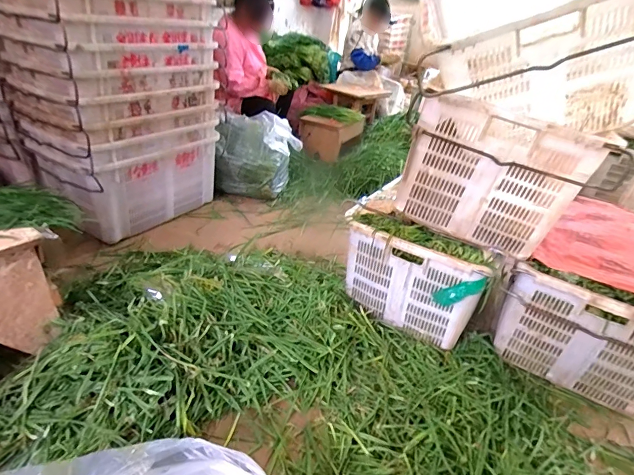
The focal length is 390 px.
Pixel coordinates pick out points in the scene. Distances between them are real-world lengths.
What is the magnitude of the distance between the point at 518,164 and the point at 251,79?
1450mm

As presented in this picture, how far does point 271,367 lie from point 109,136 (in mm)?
929

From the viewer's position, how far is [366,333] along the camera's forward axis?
1.155 m

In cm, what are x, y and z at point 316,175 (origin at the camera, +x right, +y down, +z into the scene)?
(-0.1, -32.7, 202.1)

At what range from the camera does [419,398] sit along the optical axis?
98.2 cm

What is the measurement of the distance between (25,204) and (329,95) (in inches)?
71.72

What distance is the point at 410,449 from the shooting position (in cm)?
85.0

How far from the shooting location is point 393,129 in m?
2.213

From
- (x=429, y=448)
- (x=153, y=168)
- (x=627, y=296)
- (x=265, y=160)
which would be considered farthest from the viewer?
(x=265, y=160)

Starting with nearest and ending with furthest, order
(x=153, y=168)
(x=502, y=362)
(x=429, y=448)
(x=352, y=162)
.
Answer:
(x=429, y=448)
(x=502, y=362)
(x=153, y=168)
(x=352, y=162)

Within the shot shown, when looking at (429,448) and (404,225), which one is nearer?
(429,448)

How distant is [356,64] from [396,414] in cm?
223.0

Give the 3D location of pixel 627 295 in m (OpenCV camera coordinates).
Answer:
(0.761, 0.143, 0.945)

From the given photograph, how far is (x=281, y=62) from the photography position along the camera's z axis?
2.531 m

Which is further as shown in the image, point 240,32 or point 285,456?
point 240,32

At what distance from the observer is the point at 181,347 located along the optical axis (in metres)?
0.948

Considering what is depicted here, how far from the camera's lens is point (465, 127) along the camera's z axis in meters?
0.892

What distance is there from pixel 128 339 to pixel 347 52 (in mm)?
2293

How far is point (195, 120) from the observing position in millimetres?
1537

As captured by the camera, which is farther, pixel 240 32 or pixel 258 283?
pixel 240 32

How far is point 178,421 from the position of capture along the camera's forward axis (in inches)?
33.85

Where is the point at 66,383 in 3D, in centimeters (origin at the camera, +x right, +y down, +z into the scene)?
(-53.2, 31.1, 82.1)

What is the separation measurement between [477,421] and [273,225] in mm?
1096
